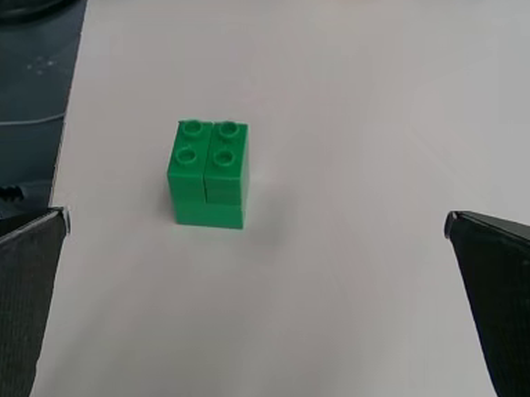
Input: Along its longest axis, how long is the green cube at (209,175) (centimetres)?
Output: 4.5 cm
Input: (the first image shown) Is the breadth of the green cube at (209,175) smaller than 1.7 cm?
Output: no
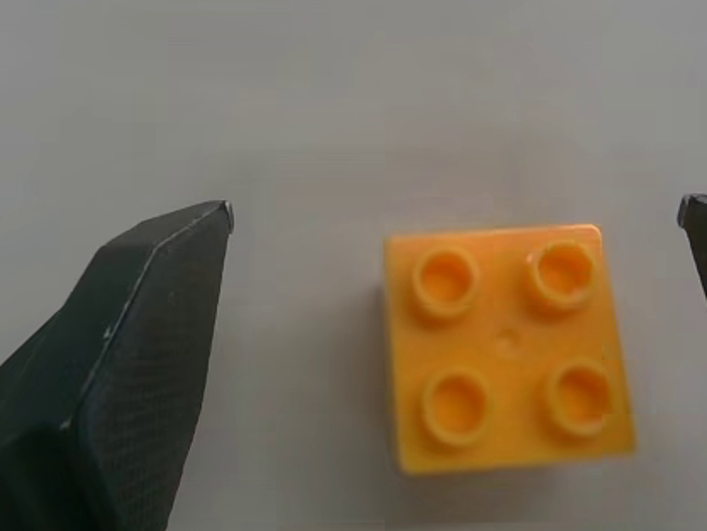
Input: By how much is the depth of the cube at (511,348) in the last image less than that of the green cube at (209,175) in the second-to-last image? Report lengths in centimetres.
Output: 11.8 cm
